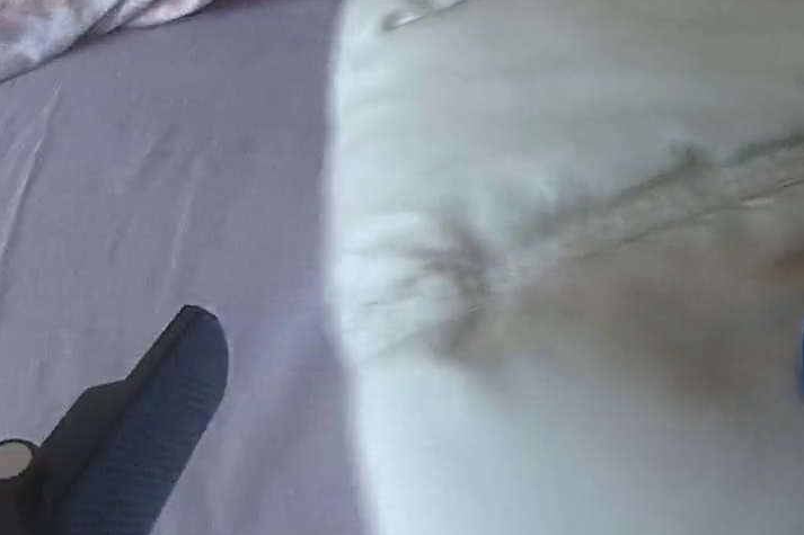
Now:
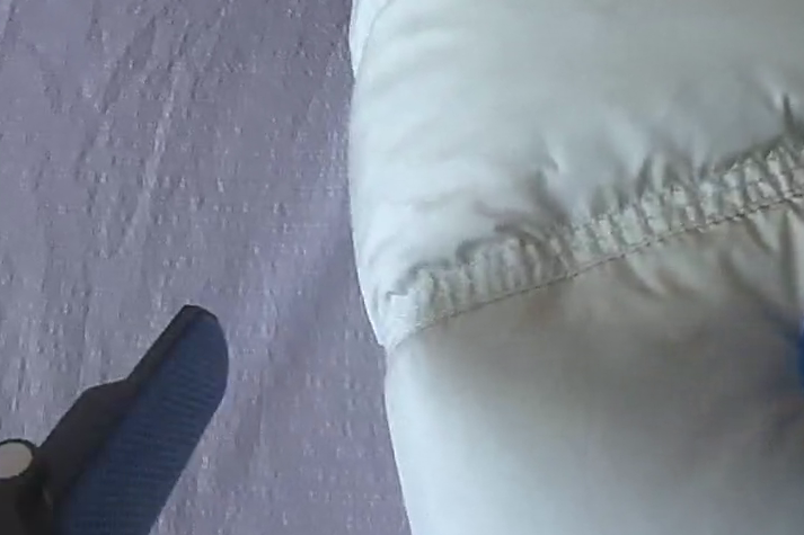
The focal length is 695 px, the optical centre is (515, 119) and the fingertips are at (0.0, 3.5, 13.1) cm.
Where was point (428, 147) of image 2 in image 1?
[369, 203]
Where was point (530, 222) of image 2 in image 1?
[451, 261]
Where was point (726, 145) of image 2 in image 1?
[625, 181]
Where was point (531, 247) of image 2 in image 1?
[452, 283]
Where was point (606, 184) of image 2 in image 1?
[508, 226]
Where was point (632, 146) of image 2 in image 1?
[528, 191]
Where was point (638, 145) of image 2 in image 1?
[534, 190]
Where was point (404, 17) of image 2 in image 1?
[357, 94]
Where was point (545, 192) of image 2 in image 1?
[464, 234]
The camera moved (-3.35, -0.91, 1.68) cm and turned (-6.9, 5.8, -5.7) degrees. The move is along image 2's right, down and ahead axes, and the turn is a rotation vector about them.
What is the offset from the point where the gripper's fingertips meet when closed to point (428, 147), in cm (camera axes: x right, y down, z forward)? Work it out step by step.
Match in image 1: (369, 203)
Lens distortion: small
Corrected for the turn = (369, 203) rotated by (6.9, -5.8, 5.7) degrees = (291, 101)
Parallax in x = 291 − 428 = -137 px
Pixels from centre = 291 − 515 = -224 px
Depth = (focal length × move right − pixels from centre × move ahead) / parallax = (695 × (-3.35) − (-224) × 1.68) / (-137) = (-2328.25 − (-376.32)) / (-137) = -1951.93 / (-137) = 14.2 cm
Right of the camera = (x − centre x) × depth / focal length = (428 − 515) × 14.2 / 695 = -1.8 cm
Down from the camera = (y − centre y) × depth / focal length = (147 − 119) × 14.2 / 695 = 0.6 cm
Offset = (right, down, depth) − fingertips = (-1.8, 0.6, 14.2) − (0.0, 3.5, 13.1) = (-1.8, -2.9, 1.1) cm
Between the fingers? no
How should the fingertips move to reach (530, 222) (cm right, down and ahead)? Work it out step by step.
Match in image 1: (451, 261)
Lens distortion: small
Corrected for the turn = (451, 261) rotated by (6.9, -5.8, 5.7) degrees = (371, 167)
Parallax in x = 371 − 530 = -159 px
Pixels from centre = 371 − 515 = -144 px
Depth = (focal length × move right − pixels from centre × move ahead) / parallax = (695 × (-3.35) − (-144) × 1.68) / (-159) = (-2328.25 − (-241.92)) / (-159) = -2086.33 / (-159) = 13.1 cm
Right of the camera = (x − centre x) × depth / focal length = (530 − 515) × 13.1 / 695 = 0.3 cm
Down from the camera = (y − centre y) × depth / focal length = (222 − 119) × 13.1 / 695 = 1.9 cm
Offset = (right, down, depth) − fingertips = (0.3, 1.9, 13.1) − (0.0, 3.5, 13.1) = (0.3, -1.6, 0.0) cm
Between the fingers? maybe
